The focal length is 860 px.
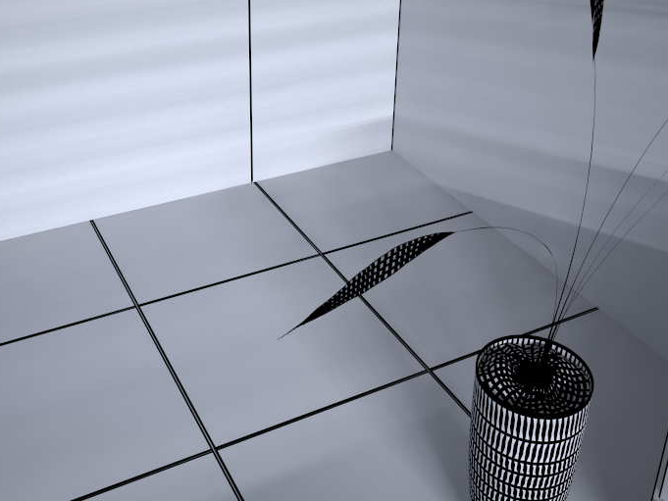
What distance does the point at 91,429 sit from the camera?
215cm

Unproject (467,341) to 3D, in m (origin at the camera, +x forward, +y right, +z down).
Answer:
(2.46, 0.37, 0.25)

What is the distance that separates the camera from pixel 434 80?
9.95 feet

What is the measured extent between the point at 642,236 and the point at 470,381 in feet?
1.99

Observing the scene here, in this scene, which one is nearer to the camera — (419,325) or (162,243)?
(419,325)

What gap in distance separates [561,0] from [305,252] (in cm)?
111

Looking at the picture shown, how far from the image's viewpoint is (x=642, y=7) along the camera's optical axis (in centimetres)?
213

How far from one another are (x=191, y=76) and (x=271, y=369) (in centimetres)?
105

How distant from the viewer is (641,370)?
7.84 feet

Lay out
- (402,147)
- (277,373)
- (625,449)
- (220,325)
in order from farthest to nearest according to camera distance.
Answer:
1. (402,147)
2. (220,325)
3. (277,373)
4. (625,449)

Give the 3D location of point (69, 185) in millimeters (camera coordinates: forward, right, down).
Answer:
(2823, -869, -210)

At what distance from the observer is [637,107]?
7.36 ft

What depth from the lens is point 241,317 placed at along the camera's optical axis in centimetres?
252

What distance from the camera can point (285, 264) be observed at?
2.75m

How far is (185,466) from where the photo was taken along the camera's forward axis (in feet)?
6.79

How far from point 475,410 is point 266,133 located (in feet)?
5.35

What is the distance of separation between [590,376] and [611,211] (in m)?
0.87

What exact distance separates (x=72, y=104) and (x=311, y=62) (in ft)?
2.80

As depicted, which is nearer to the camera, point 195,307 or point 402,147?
point 195,307

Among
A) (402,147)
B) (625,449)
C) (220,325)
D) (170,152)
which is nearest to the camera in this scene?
(625,449)

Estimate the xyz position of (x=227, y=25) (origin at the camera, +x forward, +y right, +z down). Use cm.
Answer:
(280, -36, -74)

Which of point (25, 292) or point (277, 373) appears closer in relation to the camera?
point (277, 373)

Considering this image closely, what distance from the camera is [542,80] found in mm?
2532
